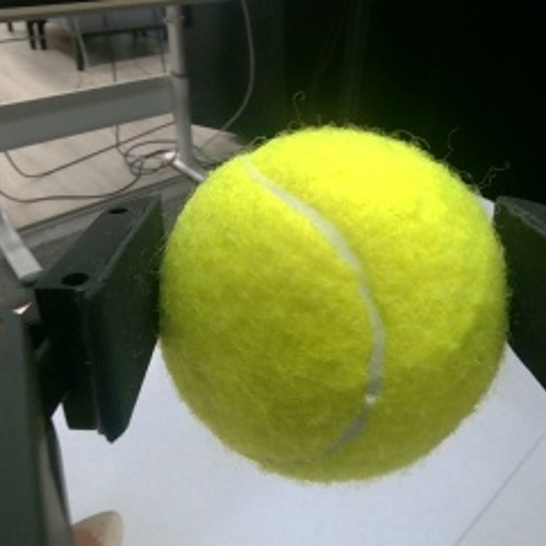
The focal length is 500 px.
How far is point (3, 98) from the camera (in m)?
2.704
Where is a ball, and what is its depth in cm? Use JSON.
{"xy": [333, 303], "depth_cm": 8.0}
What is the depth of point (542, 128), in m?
1.190
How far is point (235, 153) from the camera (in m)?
2.297
